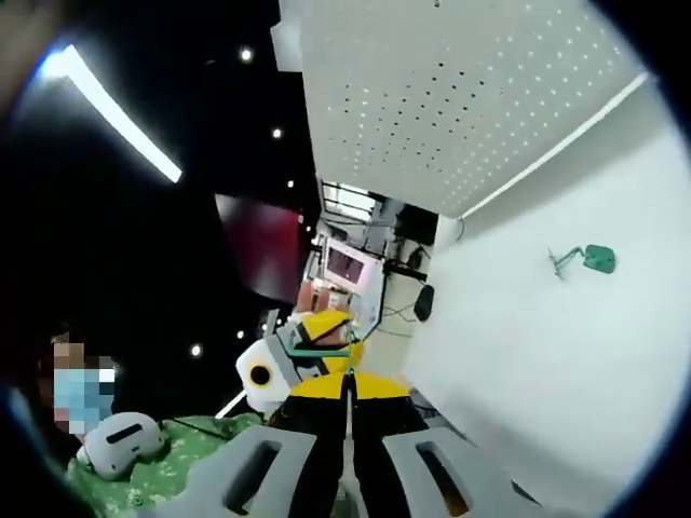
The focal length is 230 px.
> What's the camera's distance to the surface at x=506, y=373 in centimetres? Just the number.
22.3
> Depth check: is the surface at x=354, y=79 in front of the surface at x=501, y=316 from the camera's point of view?
yes
> Quick one: depth of the surface at x=415, y=257 in centimetres? Just the number.
351.0
